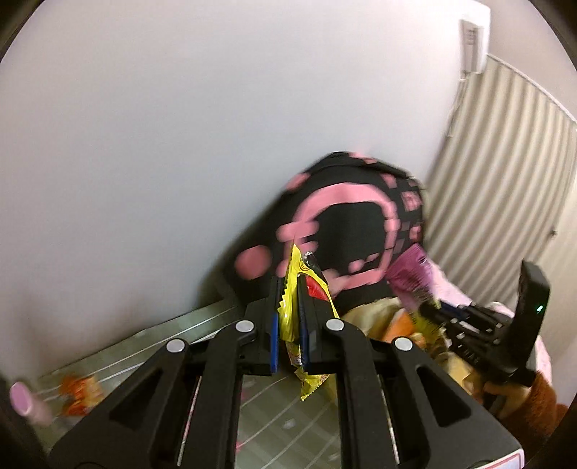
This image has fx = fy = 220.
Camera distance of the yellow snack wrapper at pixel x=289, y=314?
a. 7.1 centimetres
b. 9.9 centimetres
b
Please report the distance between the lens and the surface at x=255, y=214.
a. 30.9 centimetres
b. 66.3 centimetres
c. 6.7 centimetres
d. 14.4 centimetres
a
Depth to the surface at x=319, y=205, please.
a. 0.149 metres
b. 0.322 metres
b
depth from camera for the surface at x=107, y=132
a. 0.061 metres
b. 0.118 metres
b
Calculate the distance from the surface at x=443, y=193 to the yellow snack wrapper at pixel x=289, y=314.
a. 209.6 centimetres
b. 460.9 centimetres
a
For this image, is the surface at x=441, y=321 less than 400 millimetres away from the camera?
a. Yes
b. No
a
